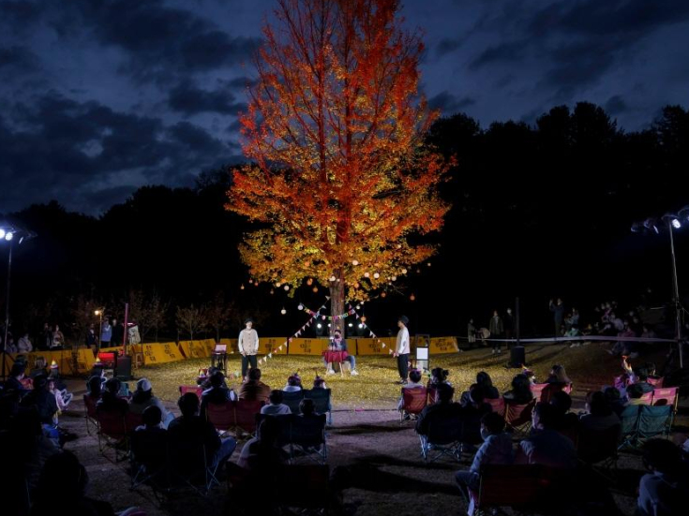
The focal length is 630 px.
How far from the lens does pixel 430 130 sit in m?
41.4

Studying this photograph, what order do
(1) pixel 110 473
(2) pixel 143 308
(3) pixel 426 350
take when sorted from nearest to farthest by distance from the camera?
(1) pixel 110 473 < (3) pixel 426 350 < (2) pixel 143 308

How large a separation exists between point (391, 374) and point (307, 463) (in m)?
11.4

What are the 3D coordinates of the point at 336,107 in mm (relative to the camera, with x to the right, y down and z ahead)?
(-294, -5233, 21835)

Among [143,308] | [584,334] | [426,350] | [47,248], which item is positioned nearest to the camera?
[426,350]

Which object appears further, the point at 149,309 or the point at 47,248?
the point at 47,248

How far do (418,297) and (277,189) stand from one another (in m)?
19.2

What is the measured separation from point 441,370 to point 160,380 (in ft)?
35.4

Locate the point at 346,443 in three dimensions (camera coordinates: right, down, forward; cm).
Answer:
(3, 306, 1038)

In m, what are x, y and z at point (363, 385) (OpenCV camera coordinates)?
(0.52, 3.55, 17.59)

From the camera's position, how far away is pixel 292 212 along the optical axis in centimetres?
2288

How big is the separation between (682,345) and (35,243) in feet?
138

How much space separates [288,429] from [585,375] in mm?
12333

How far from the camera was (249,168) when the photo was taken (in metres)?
24.1

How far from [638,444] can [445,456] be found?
10.3 ft

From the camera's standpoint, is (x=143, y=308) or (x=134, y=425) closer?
(x=134, y=425)

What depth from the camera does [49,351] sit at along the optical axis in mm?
21719

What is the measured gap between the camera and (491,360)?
78.1 feet

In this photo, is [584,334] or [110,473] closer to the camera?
[110,473]

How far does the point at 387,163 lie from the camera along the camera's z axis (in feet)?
73.7

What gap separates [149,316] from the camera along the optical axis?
101 ft

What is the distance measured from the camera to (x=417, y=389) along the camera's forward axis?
11507 mm

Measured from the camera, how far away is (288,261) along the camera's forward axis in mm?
22693
